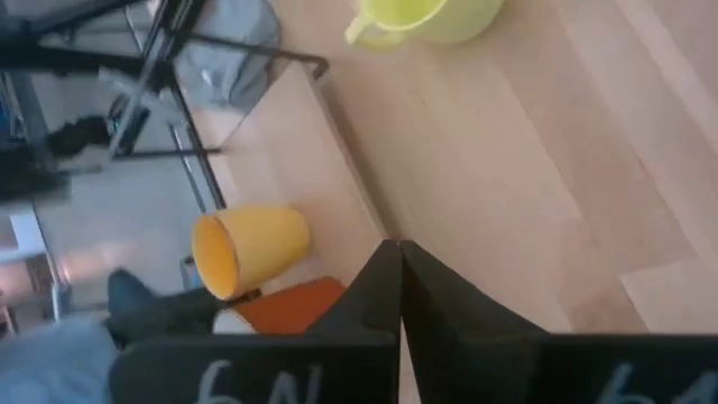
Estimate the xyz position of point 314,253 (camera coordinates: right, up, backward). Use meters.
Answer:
(-0.048, -0.058, -0.414)

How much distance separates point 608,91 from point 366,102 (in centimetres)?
21.5

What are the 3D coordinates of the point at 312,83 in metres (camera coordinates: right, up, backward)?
(-0.046, 0.124, -0.380)

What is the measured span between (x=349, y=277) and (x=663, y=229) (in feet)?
0.867

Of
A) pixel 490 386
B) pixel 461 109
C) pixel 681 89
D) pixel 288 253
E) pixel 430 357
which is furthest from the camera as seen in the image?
pixel 288 253

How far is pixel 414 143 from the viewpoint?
1.163 feet

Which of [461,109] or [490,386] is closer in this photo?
[490,386]

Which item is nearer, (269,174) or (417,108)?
(417,108)

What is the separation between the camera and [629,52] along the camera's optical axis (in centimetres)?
23.7

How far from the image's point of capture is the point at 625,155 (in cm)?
24.7

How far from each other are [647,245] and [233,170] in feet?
1.492

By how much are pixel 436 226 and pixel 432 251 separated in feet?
0.091

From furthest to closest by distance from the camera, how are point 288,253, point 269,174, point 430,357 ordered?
point 269,174 > point 288,253 > point 430,357

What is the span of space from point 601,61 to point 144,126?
81.5cm

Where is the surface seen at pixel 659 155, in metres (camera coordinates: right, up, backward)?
(0.198, 0.030, -0.236)

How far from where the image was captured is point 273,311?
1.048ft

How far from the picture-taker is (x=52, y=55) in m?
0.520

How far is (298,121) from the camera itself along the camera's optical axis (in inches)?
15.69

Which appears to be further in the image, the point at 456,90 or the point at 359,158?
the point at 359,158

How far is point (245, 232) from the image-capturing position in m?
0.348

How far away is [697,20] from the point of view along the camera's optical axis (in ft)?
0.705

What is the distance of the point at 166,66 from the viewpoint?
0.628 metres

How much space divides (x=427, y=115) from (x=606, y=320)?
220 mm
